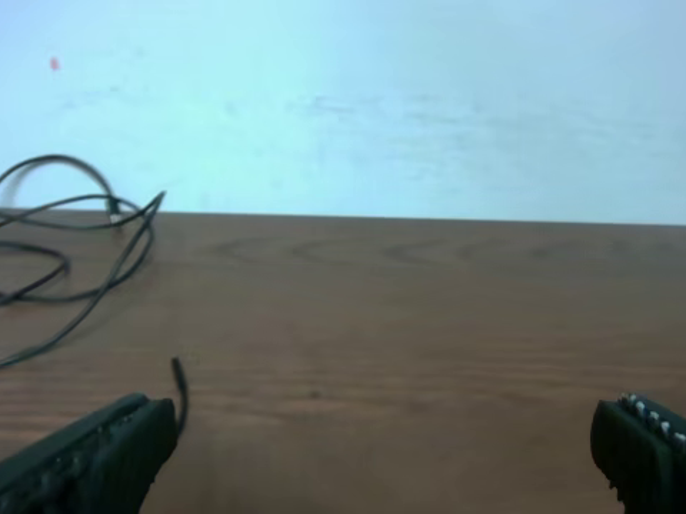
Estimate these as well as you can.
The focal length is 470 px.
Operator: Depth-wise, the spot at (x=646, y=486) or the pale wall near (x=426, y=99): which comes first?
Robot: the spot at (x=646, y=486)
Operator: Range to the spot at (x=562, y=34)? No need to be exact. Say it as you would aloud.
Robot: fifty-six centimetres
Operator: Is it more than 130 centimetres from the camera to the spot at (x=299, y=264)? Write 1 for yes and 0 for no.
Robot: 0
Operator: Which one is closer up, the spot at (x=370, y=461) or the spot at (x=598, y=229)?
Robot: the spot at (x=370, y=461)
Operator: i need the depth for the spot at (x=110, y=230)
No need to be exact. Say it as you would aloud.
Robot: fifty-five centimetres
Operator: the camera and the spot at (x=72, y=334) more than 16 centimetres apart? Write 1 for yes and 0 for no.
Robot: 1
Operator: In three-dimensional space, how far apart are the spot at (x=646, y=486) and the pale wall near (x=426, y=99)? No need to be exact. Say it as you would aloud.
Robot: fifty-five centimetres
